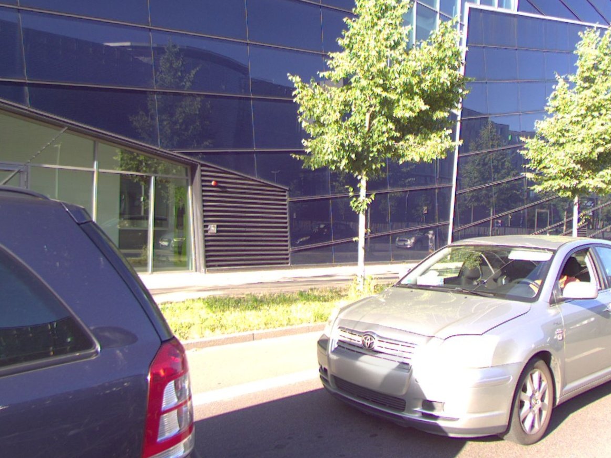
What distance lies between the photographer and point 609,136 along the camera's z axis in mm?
15969

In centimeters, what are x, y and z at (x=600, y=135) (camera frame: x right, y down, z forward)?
(850, -260, 1522)

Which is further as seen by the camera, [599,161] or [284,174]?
[599,161]

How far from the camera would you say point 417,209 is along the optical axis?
1829 cm

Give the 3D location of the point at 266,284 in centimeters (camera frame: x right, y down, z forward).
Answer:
(-84, 115, 1126)

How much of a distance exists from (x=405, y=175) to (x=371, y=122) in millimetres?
7894

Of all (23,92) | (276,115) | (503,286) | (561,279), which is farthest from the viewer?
(276,115)

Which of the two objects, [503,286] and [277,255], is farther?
[277,255]

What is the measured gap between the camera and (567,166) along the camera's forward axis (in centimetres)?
1573

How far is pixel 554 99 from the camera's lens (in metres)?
17.3

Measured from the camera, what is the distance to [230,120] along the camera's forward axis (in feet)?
43.3

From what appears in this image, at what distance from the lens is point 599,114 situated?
49.6ft

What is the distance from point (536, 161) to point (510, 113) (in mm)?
6013

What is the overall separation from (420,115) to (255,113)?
4.79 m

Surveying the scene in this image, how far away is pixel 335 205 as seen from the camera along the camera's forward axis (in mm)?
15664

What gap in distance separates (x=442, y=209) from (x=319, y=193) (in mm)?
6071

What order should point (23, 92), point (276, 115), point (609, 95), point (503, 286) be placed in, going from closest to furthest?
1. point (503, 286)
2. point (23, 92)
3. point (276, 115)
4. point (609, 95)

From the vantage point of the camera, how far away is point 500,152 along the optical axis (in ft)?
71.6

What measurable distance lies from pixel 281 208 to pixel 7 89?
23.2ft

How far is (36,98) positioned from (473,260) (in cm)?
894

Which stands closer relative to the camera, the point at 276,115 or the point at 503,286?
the point at 503,286

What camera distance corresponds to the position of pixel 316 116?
11.0 meters

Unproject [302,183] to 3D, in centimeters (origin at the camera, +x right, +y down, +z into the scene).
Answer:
(-8, -125, 1486)
